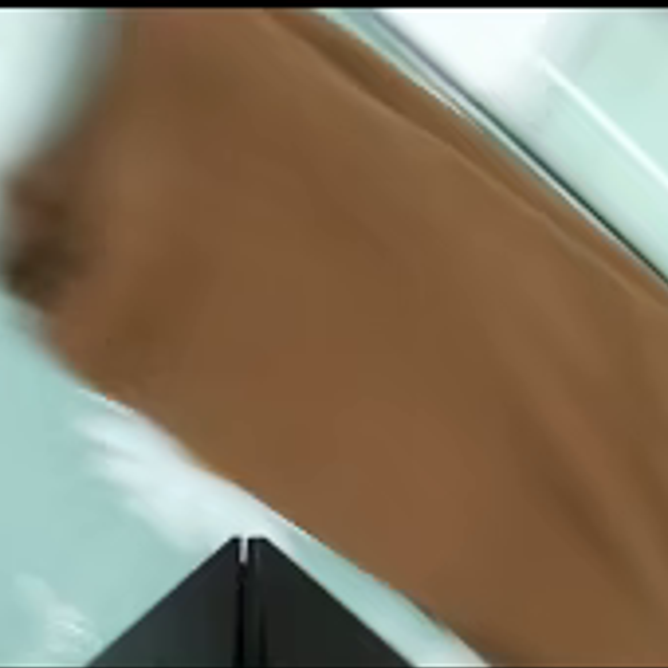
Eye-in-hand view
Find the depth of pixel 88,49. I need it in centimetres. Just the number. 40.5
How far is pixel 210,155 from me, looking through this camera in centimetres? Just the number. 41.3
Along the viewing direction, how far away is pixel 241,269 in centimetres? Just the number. 42.3
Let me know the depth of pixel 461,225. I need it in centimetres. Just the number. 41.4
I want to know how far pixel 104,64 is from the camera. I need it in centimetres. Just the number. 40.6
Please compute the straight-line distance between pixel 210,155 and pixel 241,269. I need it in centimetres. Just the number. 5.4
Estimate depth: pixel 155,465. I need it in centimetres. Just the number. 45.2
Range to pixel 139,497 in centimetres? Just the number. 45.6
